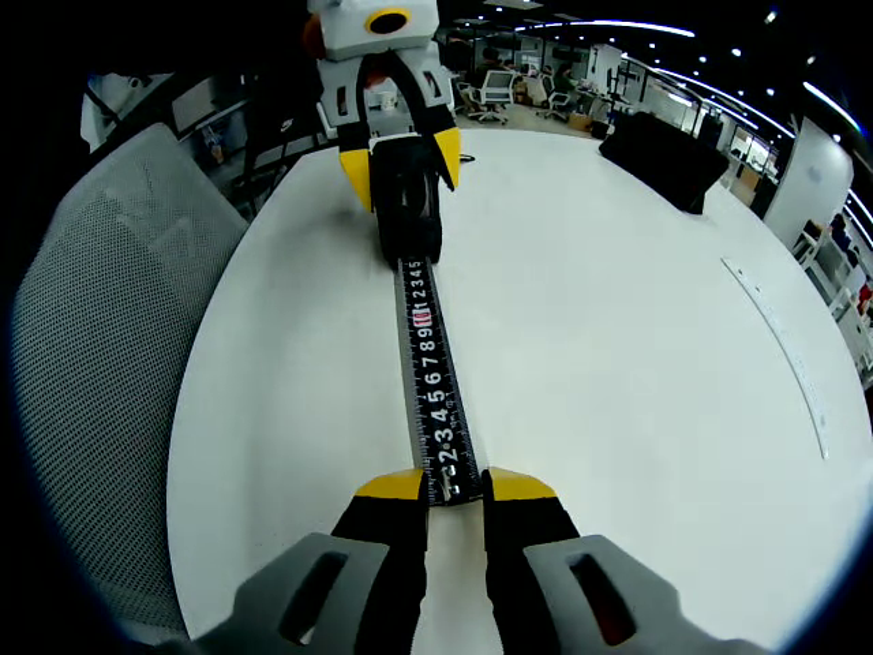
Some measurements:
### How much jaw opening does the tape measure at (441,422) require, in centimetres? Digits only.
2.2

